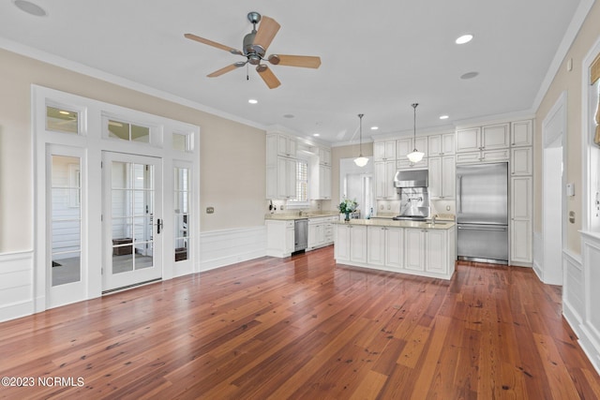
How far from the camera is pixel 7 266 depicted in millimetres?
3131

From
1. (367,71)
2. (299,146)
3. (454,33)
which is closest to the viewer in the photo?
(454,33)

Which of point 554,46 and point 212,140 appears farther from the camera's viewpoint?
point 212,140

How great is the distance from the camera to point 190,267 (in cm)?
506

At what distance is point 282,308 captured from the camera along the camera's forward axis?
3424 millimetres

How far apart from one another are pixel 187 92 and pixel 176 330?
3.56 meters

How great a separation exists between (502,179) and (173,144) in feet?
20.7

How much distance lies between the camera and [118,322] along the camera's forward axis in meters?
3.05

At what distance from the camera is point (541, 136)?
15.9 feet

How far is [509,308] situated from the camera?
3.43 m

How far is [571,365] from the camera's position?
2.25m

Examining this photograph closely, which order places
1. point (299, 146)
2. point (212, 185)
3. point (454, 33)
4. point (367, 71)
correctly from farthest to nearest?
point (299, 146), point (212, 185), point (367, 71), point (454, 33)

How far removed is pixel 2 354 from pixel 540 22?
5.72 metres

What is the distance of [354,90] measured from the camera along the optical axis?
4.50 metres

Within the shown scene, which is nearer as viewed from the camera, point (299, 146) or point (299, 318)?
point (299, 318)

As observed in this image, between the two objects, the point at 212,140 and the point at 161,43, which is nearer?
the point at 161,43

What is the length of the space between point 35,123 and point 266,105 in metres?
3.24

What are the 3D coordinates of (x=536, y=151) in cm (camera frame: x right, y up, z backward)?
(442, 91, -533)

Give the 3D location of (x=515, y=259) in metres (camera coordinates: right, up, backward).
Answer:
(4.23, -1.16, -5.62)

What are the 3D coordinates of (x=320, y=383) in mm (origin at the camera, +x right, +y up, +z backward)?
(143, -1308, -2033)

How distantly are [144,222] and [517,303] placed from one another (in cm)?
532

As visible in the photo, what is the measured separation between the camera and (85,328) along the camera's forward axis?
292 cm

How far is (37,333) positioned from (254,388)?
2.41 metres
